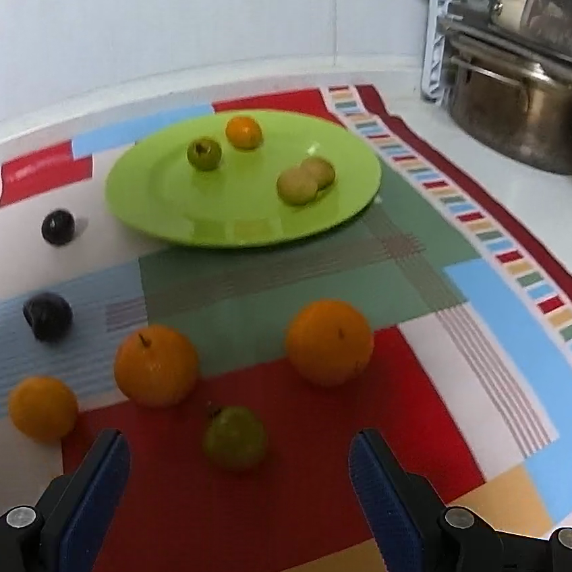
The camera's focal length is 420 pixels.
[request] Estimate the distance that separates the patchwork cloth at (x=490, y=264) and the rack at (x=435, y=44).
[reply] about 330 millimeters
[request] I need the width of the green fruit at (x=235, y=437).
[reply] about 27 millimeters
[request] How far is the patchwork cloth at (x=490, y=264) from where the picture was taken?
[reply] about 247 millimeters
